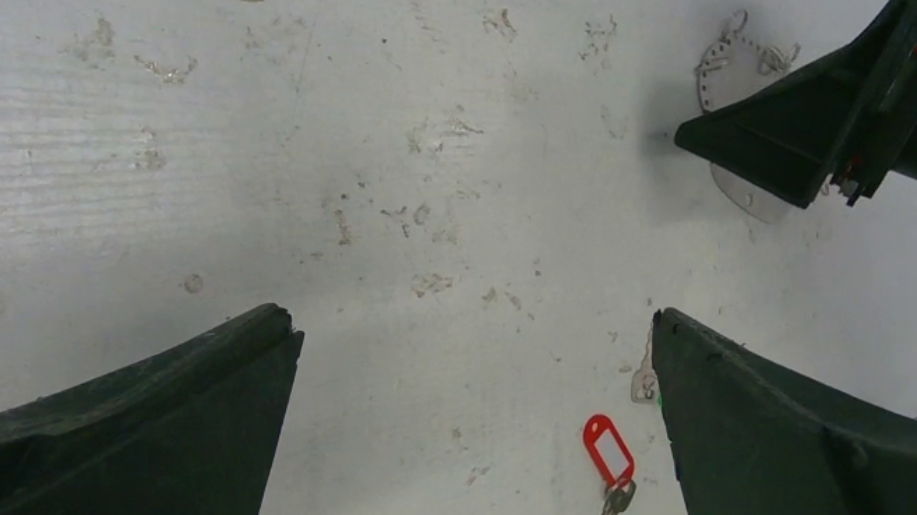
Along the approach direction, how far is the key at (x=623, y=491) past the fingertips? Around 3.6 cm.
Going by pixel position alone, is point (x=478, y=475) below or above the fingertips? Below.
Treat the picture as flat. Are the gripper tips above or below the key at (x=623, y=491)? Above.
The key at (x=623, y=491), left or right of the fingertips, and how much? Right: 8.4 cm.
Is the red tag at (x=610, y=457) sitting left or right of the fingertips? Right.
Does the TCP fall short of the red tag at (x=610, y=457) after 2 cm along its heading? Yep.
